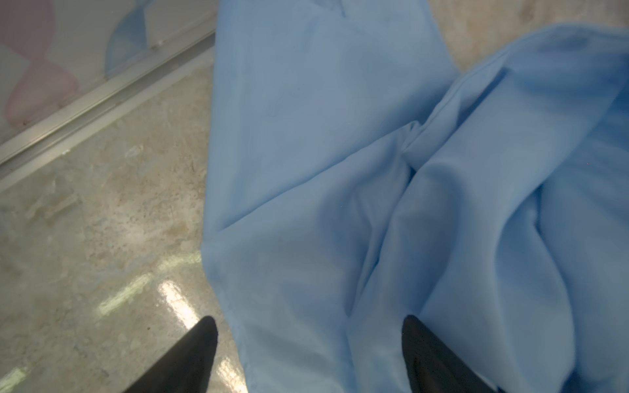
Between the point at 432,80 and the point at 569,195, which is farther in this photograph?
the point at 432,80

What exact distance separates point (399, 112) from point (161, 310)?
0.183 metres

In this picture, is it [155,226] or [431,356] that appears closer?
[431,356]

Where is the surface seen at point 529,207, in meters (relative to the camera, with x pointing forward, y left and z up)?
(0.101, -0.101, -0.004)

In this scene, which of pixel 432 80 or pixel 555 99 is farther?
pixel 432 80

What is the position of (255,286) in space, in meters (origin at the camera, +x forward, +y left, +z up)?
(0.127, 0.032, -0.047)

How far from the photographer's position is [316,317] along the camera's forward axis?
13.2cm

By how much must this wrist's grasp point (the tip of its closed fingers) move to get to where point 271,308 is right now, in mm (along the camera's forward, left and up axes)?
(34, 22, -9)

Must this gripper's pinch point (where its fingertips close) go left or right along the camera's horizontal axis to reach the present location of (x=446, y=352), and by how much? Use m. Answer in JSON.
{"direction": "right", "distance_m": 0.045}

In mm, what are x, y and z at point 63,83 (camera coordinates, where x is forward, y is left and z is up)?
(137, 155, 68)

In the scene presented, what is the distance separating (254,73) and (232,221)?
8.2cm

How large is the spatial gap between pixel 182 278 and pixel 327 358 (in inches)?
3.89

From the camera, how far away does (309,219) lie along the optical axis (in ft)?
0.425

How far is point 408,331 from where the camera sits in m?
0.089

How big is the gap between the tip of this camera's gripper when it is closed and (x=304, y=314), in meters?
0.039

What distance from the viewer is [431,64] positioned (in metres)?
0.147

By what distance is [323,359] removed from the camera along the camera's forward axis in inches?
5.41

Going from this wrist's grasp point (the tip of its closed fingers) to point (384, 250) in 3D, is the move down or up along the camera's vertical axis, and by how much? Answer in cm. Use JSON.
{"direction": "up", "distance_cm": 2.6}

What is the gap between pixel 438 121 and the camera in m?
0.114

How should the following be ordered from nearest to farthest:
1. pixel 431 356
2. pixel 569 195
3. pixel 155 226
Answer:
pixel 431 356 < pixel 569 195 < pixel 155 226

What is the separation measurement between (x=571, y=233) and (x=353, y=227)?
9.5 centimetres

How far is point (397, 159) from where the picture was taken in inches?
5.37

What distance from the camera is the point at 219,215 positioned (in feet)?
0.415

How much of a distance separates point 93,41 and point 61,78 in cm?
2.9

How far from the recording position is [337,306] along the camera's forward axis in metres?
0.134

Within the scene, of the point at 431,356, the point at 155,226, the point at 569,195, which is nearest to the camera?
the point at 431,356

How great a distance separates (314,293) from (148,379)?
0.086m
